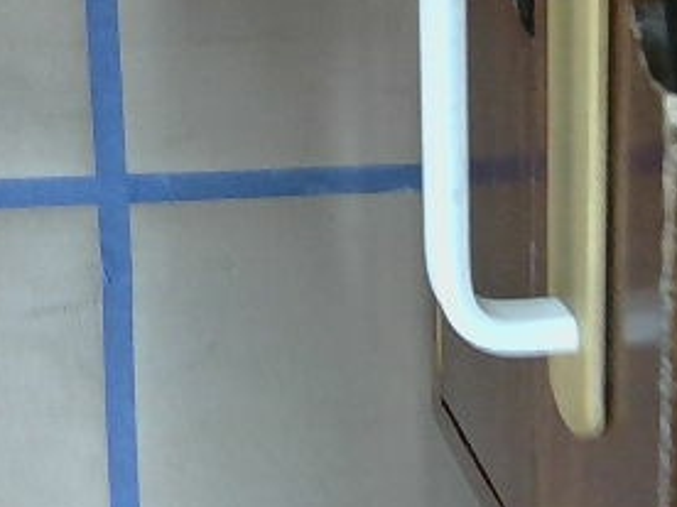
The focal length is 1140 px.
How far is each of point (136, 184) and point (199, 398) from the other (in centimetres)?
8.0

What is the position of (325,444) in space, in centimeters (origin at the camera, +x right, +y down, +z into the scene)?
(-0.5, 6.8, 42.0)

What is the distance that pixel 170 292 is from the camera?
393 mm

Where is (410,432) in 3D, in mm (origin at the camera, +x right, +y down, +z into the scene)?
(27, 65, 424)

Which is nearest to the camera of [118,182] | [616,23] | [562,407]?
[616,23]

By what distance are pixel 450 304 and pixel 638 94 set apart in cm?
6.0

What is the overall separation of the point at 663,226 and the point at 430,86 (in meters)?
0.056

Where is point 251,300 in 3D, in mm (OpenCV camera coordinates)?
(-30, 16, 398)

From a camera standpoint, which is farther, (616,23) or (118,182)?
(118,182)

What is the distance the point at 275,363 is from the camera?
1.335ft

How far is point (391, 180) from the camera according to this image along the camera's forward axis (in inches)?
15.48

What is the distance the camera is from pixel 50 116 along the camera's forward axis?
14.50 inches

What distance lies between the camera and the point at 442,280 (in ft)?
0.775

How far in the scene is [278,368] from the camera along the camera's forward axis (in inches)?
16.04

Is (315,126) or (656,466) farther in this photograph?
(315,126)

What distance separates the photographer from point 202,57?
1.214ft

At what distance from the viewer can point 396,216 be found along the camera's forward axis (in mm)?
398

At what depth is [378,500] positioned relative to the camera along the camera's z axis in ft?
1.411

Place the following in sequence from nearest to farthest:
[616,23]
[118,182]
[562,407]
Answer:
[616,23], [562,407], [118,182]

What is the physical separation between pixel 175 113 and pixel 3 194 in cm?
6.1

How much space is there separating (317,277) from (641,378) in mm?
193

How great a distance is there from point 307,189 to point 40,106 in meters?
0.092
